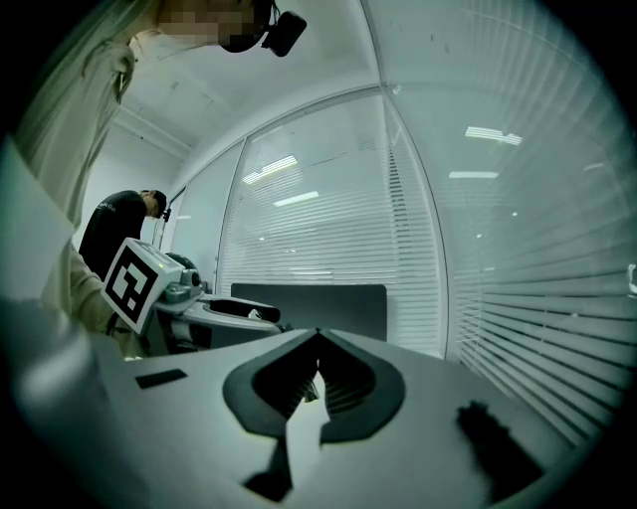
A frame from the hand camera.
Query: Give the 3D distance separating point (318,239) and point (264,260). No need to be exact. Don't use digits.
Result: twelve inches
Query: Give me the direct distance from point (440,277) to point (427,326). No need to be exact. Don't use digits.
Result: seven inches
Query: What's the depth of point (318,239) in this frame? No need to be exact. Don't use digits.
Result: twenty-six inches
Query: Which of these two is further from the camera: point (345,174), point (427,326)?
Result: point (345,174)
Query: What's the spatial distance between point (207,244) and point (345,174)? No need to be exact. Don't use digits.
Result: forty-one inches
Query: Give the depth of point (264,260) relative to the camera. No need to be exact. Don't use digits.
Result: twenty-nine inches
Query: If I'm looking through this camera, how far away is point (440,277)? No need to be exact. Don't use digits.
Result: eighteen inches
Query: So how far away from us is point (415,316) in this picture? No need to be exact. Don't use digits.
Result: nineteen inches
